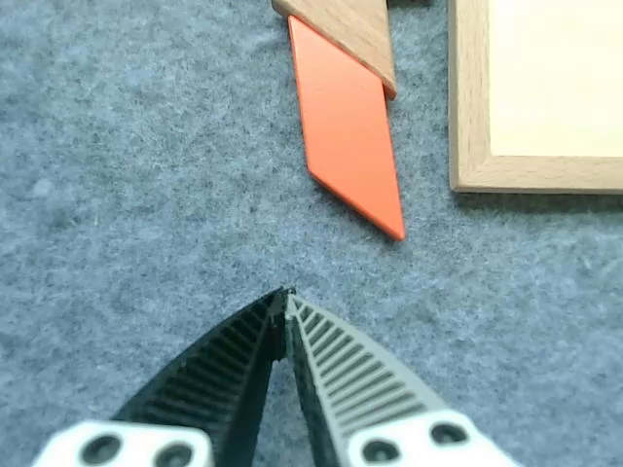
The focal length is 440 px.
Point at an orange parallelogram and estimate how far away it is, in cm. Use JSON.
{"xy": [347, 136], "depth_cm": 12.8}
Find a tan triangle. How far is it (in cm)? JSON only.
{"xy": [355, 24], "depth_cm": 13.1}
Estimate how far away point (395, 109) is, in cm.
13.8
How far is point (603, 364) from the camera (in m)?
0.131
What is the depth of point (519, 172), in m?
0.129
